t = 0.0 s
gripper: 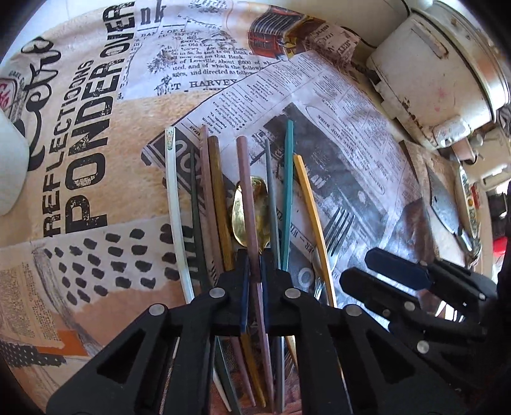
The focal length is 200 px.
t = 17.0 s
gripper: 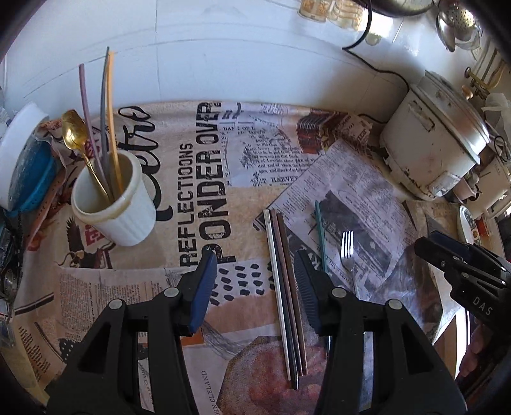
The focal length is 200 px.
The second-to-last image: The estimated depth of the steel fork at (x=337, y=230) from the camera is 162 millimetres.
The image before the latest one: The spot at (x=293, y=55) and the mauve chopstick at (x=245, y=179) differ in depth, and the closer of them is the mauve chopstick at (x=245, y=179).
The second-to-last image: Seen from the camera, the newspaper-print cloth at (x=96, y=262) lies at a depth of 97 millimetres.
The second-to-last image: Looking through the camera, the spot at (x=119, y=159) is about 118 millimetres away.
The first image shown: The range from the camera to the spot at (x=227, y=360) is 107 millimetres.
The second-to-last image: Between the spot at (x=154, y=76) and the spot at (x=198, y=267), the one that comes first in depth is the spot at (x=198, y=267).
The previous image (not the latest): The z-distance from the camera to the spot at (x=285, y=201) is 147 millimetres.
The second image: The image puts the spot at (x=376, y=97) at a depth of 366 millimetres.
